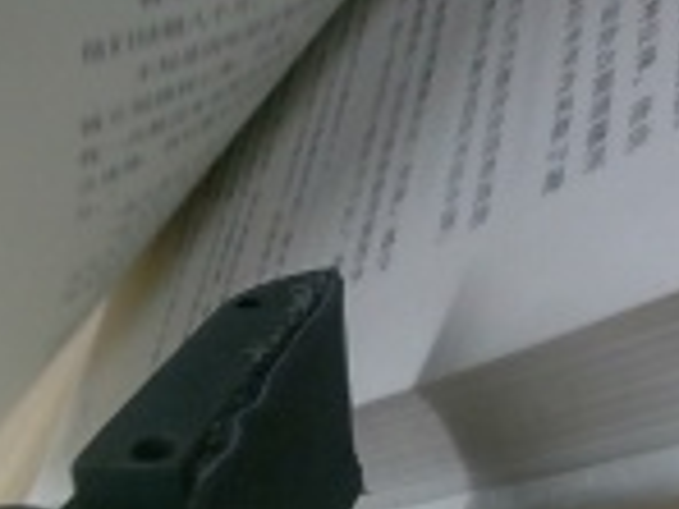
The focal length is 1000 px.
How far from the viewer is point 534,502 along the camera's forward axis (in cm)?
10.9

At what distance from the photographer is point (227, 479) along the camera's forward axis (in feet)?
0.238

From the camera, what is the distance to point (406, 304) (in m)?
0.119

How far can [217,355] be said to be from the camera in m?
0.085

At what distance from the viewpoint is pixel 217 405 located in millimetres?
77

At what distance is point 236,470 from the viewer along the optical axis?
7.4 cm

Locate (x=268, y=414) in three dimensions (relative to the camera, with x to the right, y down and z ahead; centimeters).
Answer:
(-0.5, 1.2, 8.0)

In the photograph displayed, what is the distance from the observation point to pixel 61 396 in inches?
9.80

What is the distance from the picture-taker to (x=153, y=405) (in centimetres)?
7.8

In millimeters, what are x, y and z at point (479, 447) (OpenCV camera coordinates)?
(16, 21, 110)

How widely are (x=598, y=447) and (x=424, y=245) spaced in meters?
0.037

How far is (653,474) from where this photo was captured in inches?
3.67

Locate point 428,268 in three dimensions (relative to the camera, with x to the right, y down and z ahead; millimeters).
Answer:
(11, 2, 119)
